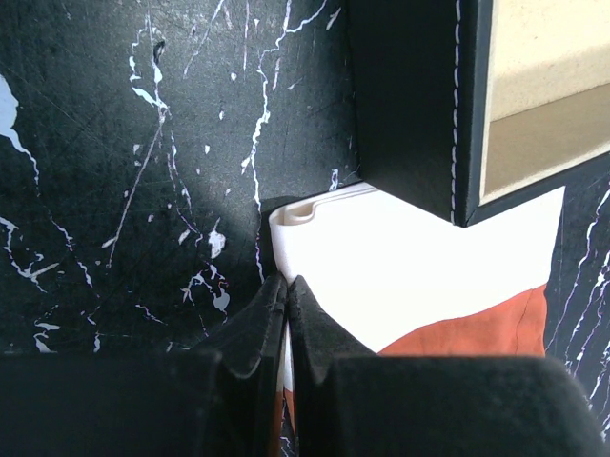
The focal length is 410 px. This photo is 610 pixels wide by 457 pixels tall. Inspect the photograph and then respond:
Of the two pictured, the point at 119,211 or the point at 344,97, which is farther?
the point at 344,97

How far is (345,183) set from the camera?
0.148 metres

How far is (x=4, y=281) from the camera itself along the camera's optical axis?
0.107 m

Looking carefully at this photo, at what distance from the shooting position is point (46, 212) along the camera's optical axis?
0.106 m

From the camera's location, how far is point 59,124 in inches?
3.93

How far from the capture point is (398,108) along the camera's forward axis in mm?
118

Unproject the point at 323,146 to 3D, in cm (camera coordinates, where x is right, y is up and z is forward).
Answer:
(0.6, 2.7, 13.8)

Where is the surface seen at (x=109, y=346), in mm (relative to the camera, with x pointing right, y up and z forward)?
(-62, -37, 128)

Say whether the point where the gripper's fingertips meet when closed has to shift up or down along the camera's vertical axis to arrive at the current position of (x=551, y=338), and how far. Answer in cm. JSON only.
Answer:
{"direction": "down", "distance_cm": 5.4}

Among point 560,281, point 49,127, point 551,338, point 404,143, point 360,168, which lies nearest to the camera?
point 49,127

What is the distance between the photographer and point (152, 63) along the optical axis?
0.344 feet

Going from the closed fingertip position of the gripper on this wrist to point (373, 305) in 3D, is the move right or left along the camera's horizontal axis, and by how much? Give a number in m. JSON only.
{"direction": "right", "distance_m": 0.036}

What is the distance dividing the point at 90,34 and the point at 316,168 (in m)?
0.075

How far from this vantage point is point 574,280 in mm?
258

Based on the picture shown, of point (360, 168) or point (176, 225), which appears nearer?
point (176, 225)

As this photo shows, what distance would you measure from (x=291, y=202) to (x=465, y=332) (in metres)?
0.130

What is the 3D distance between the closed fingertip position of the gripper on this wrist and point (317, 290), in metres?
0.014

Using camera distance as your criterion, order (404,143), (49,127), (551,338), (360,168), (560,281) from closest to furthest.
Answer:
(49,127), (404,143), (360,168), (560,281), (551,338)

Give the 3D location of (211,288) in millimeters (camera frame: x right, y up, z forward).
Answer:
(-32, -20, 138)

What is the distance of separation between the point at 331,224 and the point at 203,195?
47 mm

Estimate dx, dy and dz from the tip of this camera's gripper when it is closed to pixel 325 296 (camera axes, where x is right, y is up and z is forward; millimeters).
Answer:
(15, -7, 11)

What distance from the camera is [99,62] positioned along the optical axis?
0.326 feet

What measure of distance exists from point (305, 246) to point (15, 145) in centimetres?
9.0

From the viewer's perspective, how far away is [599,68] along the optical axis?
184 mm

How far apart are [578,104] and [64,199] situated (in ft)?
0.627

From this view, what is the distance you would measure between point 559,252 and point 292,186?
182mm

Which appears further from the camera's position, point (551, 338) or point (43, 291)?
point (551, 338)
